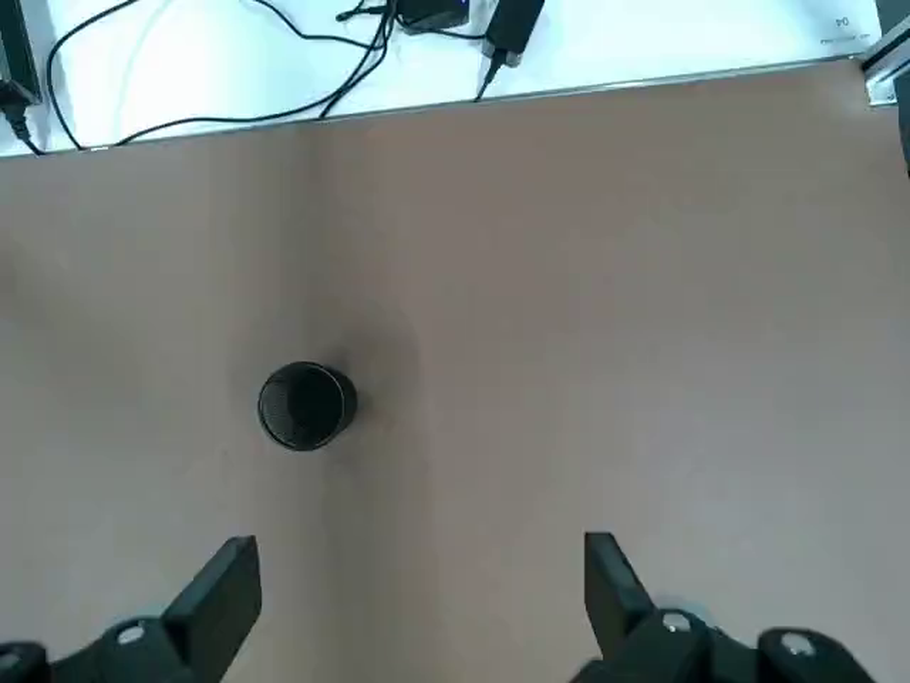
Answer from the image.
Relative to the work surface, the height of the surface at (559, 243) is 0.000 m.
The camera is 0.658 m above the work surface.
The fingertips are 0.498 m off the work surface.
